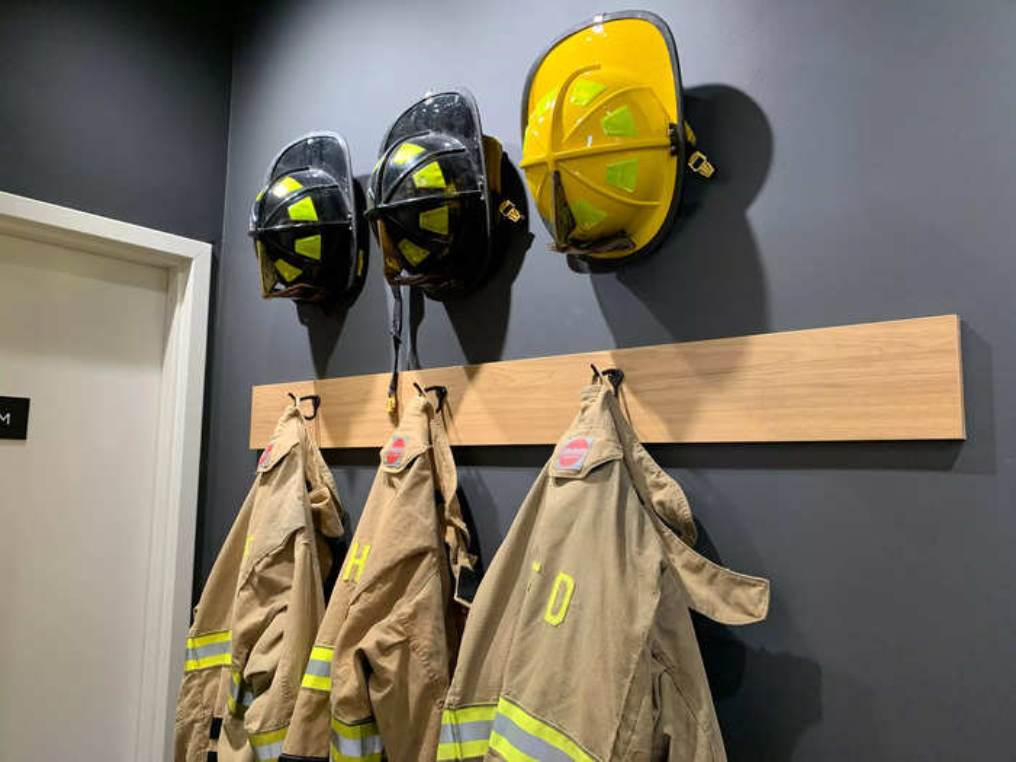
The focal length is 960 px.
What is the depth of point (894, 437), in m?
1.31
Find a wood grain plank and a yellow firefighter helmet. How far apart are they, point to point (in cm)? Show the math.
Wood grain plank: at (679, 391), depth ≈ 149.8 cm
Yellow firefighter helmet: at (608, 137), depth ≈ 144.6 cm
Offset in the image plane ≈ 40.0 cm
Depth offset = 149.8 - 144.6 = 5.2 cm
Distance = √(offset in the image plane² + depth offset²) = √(40.0² + 5.2²) = 40.3 cm
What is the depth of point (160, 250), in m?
2.33
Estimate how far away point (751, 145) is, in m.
1.49
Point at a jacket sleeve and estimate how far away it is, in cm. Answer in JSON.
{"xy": [275, 642], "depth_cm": 178.6}
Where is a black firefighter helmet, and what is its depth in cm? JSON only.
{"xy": [437, 196], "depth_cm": 167.0}
